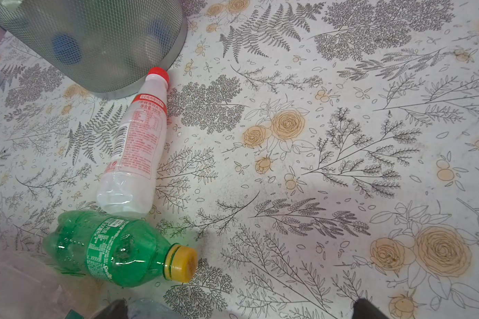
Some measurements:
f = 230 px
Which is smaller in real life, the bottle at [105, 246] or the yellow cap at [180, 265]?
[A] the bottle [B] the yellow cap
[B]
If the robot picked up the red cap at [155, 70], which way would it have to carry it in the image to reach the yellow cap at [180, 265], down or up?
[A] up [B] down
[B]
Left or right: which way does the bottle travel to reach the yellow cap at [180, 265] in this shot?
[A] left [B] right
[B]
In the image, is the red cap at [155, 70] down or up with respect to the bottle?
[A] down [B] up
[B]
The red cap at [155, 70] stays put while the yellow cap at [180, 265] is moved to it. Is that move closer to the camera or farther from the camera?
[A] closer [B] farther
[B]
